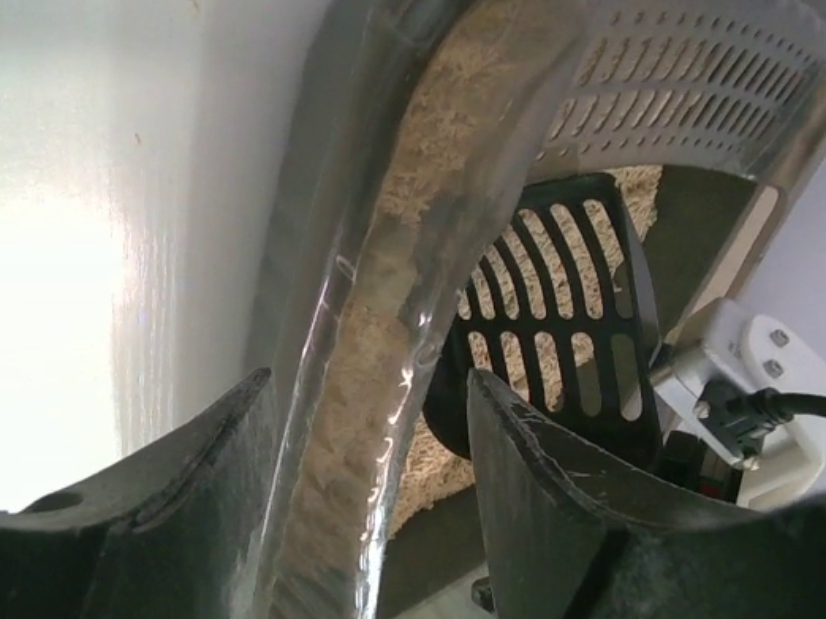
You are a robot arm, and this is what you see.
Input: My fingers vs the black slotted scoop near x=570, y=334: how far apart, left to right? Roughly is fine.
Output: right: 73 millimetres
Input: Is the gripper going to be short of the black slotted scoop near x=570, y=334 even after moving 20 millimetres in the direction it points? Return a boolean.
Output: true
